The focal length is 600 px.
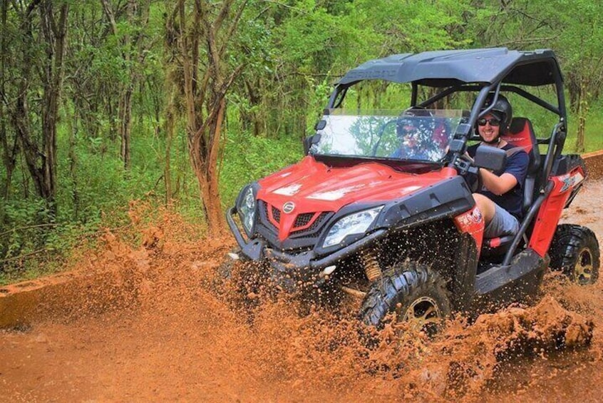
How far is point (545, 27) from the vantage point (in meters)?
16.5

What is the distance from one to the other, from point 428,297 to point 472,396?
608mm

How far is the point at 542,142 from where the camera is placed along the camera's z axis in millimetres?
5320

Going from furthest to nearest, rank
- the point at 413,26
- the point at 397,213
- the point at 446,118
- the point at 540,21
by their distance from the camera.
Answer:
the point at 540,21 > the point at 413,26 > the point at 446,118 > the point at 397,213

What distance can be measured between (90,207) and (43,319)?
3185 millimetres

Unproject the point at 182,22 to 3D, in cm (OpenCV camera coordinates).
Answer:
(-119, -179, 600)

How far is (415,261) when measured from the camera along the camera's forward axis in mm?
3672

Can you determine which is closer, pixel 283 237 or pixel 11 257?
pixel 283 237

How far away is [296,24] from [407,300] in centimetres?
842

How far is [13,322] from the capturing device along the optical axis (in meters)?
4.36

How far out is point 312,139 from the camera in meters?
4.62

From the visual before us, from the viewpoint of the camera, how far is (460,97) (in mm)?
14883

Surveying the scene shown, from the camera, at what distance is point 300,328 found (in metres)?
3.46

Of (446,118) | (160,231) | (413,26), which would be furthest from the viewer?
(413,26)

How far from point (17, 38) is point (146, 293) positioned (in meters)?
4.03

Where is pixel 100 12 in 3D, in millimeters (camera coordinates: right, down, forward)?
(-4398, -4125, 13117)

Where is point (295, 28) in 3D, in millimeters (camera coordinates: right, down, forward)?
(-109, -3125, 10836)

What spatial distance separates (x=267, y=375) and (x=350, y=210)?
107cm

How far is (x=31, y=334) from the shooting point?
4215mm

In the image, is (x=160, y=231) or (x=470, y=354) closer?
(x=470, y=354)

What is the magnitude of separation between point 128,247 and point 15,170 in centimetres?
470

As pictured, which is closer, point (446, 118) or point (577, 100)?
point (446, 118)

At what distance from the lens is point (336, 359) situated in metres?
3.31
